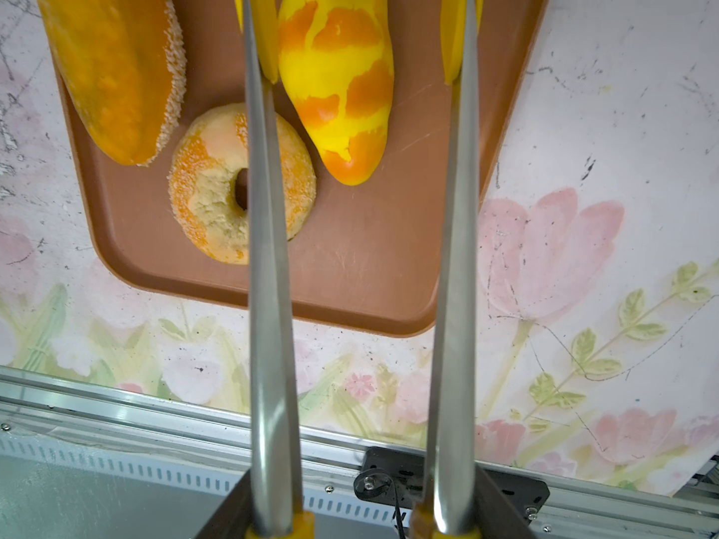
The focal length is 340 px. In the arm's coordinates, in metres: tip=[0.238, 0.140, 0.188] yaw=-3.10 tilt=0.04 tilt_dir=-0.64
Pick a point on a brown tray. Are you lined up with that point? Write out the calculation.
Brown tray: at (365, 250)
Going straight down, the gripper lands at: (368, 259)
Error right in the picture ≈ -0.003 m
Error up in the picture ≈ 0.006 m
Picture right, in the arm's axes = (cos(yaw), sin(yaw)) = (cos(-3.10), sin(-3.10)) = (-0.999, -0.042)
Picture up, in the arm's axes = (-sin(yaw), cos(yaw)) = (0.042, -0.999)
Move = error right × picture right + error up × picture up = -0.003 × (-0.999, -0.042) + 0.006 × (0.042, -0.999) = (0.003, -0.006) m
Goal = tip + move = (0.238, 0.140) + (0.003, -0.006) = (0.241, 0.134) m
Distance to move = √(0.003² + (-0.006)²) = 0.007 m
Lined up (within 0.02 m)? 0.007 < 0.02, so yes
